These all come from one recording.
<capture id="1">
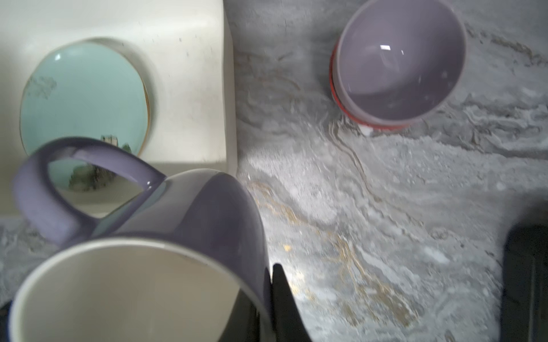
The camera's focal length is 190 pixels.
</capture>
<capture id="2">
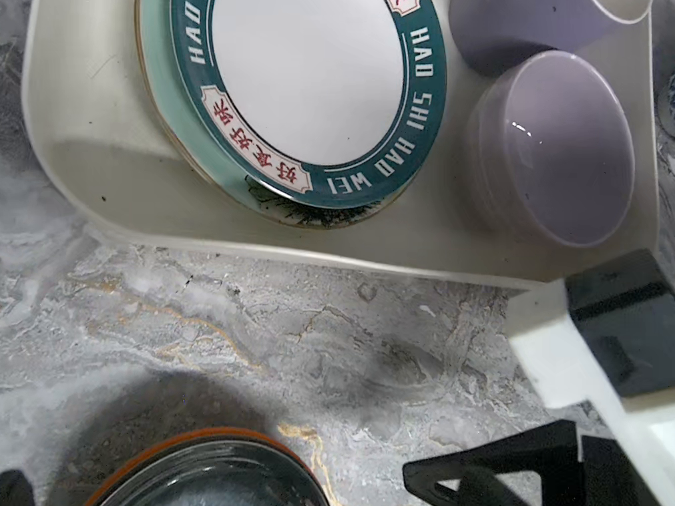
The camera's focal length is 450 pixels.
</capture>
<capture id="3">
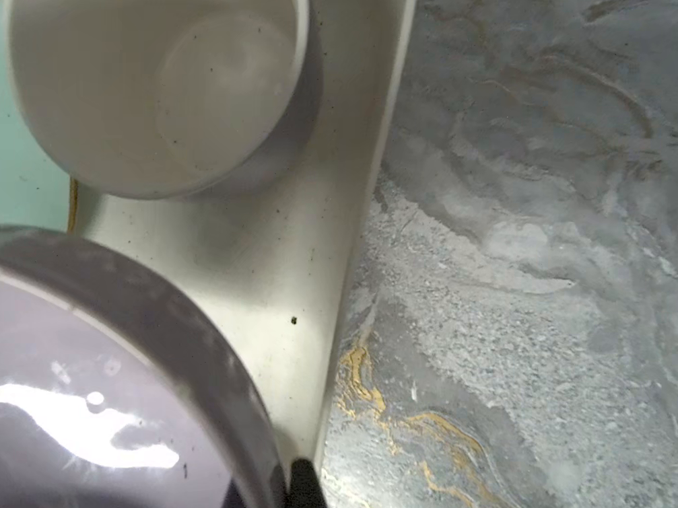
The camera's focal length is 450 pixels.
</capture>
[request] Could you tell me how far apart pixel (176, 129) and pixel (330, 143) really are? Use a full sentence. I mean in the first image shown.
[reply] The distance of pixel (176, 129) from pixel (330, 143) is about 0.222 meters.
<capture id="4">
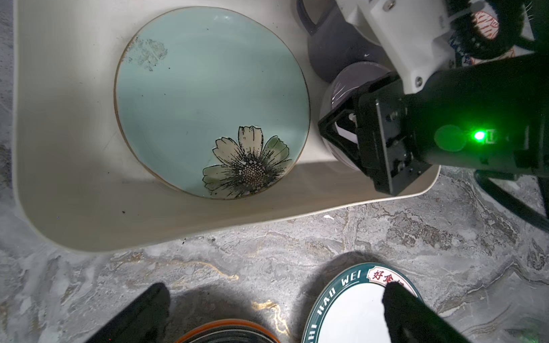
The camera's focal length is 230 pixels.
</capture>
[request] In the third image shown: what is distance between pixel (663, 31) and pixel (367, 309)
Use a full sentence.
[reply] Taking depth into account, pixel (663, 31) and pixel (367, 309) are 0.154 meters apart.
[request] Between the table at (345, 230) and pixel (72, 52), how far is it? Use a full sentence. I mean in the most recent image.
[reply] The table at (345, 230) lies at a distance from pixel (72, 52) of about 0.334 meters.
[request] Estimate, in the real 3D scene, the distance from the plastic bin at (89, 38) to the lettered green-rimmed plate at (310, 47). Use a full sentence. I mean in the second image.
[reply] Measured point to point, the plastic bin at (89, 38) and the lettered green-rimmed plate at (310, 47) are 0.128 meters apart.
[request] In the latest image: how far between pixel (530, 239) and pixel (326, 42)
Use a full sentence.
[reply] Going straight from pixel (530, 239) to pixel (326, 42) covers 0.468 meters.
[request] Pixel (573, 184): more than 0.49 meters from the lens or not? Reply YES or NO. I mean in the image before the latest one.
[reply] NO
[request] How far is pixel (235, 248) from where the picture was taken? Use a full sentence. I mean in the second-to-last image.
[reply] The estimated depth of pixel (235, 248) from the camera is 0.205 meters.
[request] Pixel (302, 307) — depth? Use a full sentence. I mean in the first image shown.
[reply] Pixel (302, 307) has a depth from the camera of 0.266 meters.
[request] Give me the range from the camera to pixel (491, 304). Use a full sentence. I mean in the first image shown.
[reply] Relative to the camera, pixel (491, 304) sits at a depth of 0.243 meters.
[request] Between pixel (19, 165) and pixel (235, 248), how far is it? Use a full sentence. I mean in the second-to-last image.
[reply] The 3D distance between pixel (235, 248) and pixel (19, 165) comes to 0.111 meters.
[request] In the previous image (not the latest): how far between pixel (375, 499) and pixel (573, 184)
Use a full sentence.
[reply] From pixel (375, 499) to pixel (573, 184) it is 0.152 meters.
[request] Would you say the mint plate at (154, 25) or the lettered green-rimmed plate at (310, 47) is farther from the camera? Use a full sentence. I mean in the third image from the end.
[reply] Looking at the mint plate at (154, 25) and the lettered green-rimmed plate at (310, 47), the one further back is the lettered green-rimmed plate.
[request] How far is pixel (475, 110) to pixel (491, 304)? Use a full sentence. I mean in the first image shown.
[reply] Measured point to point, pixel (475, 110) and pixel (491, 304) are 0.232 meters apart.
